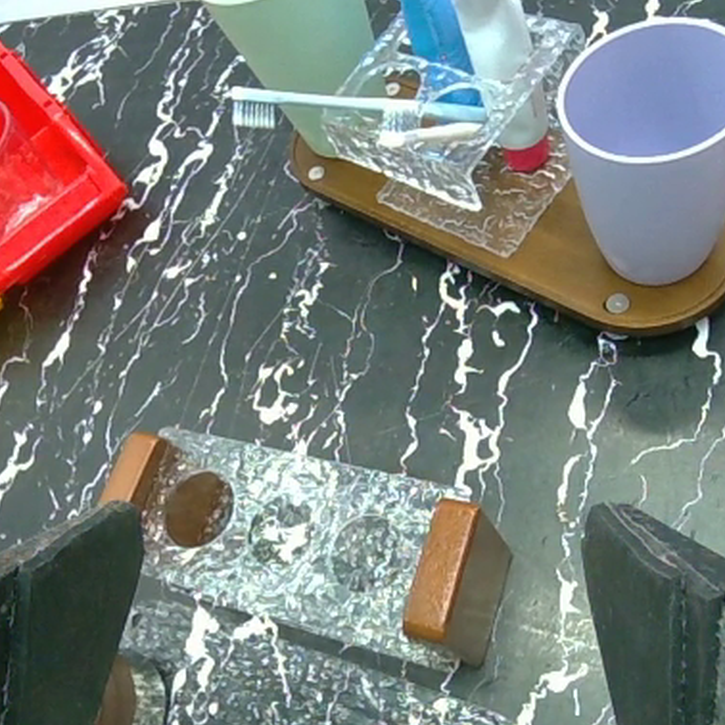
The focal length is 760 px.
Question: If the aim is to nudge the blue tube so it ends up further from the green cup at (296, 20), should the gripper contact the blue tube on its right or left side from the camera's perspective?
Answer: left

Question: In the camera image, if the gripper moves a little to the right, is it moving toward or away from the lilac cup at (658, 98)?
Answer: toward

